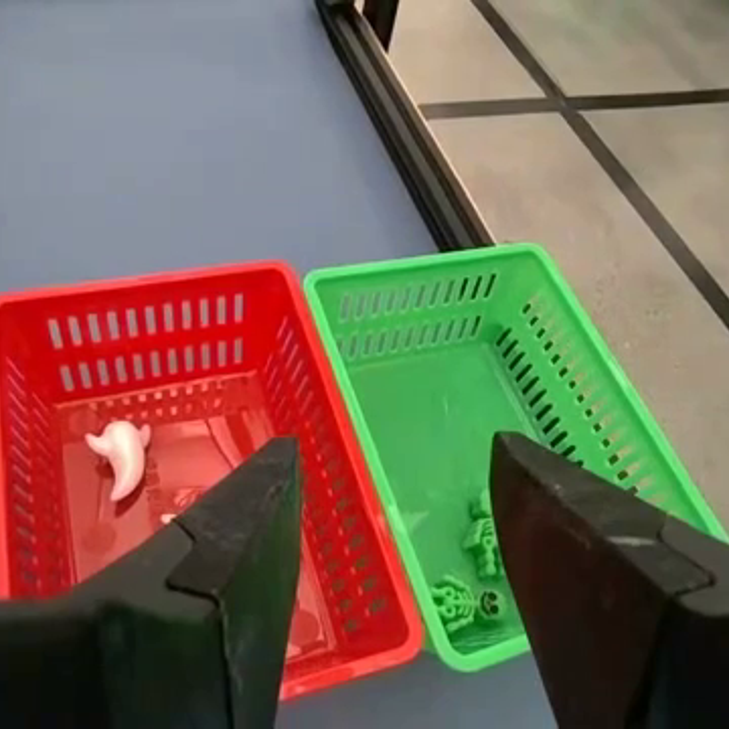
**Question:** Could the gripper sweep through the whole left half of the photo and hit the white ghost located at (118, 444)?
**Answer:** yes

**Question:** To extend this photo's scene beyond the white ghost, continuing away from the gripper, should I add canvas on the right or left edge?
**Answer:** left

